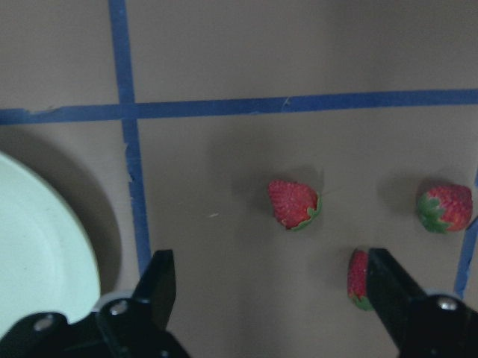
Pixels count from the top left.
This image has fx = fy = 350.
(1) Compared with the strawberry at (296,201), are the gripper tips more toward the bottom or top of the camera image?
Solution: Bottom.
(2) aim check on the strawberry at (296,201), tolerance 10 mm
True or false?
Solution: False.
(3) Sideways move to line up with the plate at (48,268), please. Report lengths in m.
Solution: Left 0.146 m.
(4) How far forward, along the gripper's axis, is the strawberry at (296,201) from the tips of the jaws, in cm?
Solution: About 6.0 cm.
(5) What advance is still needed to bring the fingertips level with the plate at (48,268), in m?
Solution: About 0.067 m.
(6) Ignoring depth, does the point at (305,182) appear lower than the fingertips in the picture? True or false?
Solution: False.
